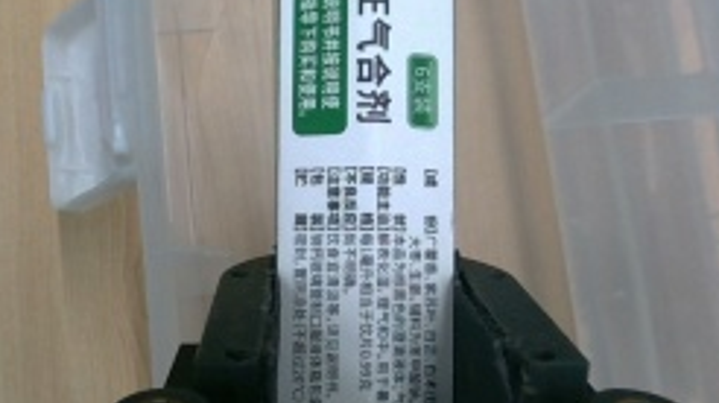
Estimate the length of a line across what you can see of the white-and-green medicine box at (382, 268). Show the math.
True span ≈ 2.7 cm
Endpoints: (277, 267), (455, 270)
Span in the image = √((455 - 277)² + (270 - 267)²) = 178 px
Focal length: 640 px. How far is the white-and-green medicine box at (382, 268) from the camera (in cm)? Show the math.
Distance from the camera = focal length · true span / span in the image = 640 · 2.7 / 178 = 9.7 cm
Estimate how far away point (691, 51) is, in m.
0.308
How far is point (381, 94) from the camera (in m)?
0.098
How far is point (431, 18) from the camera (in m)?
0.099
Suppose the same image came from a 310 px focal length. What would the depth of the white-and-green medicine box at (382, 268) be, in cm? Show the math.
Distance from the camera = focal length · true span / span in the image = 310 · 2.7 / 178 = 4.7 cm
